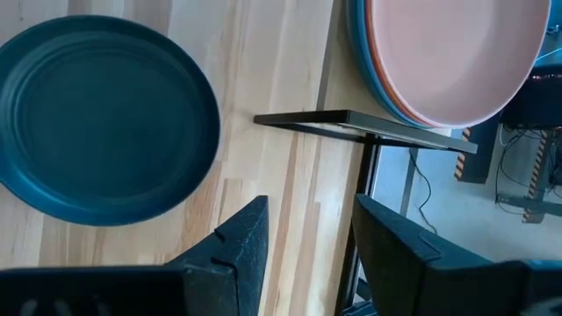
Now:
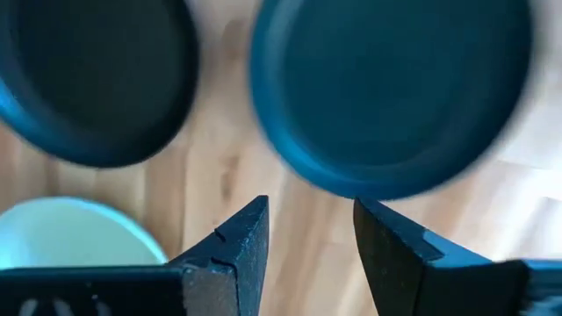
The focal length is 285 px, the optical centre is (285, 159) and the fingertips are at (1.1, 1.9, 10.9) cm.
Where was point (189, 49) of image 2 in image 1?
out of view
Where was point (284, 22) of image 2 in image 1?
[20, 74]
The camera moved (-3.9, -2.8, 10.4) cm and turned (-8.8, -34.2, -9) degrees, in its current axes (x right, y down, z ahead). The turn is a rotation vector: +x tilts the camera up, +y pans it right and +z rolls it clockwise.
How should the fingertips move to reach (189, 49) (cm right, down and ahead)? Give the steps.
In image 1: out of view, so can't triangulate
Depth ≈ 22.1 cm
Right of the camera ≈ -7.6 cm
Down from the camera ≈ -8.6 cm
Offset = (right, down, depth) - fingertips = (-7.6, -8.6, 22.1) - (1.1, 1.9, 10.9) = (-8.7, -10.5, 11.2) cm
Is that point where the fingertips would close? no
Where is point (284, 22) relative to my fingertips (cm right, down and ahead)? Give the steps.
In image 1: (20, 74)
Lens distortion: too large to triangulate
Depth ≈ 20.4 cm
Right of the camera = (x - centre x) · depth / focal length = (284 - 285) · 20.4 / 285 = -0.1 cm
Down from the camera = (y - centre y) · depth / focal length = (22 - 159) · 20.4 / 285 = -9.8 cm
Offset = (right, down, depth) - fingertips = (-0.1, -9.8, 20.4) - (1.1, 1.9, 10.9) = (-1.2, -11.7, 9.5) cm
Is that point where the fingertips would close? no
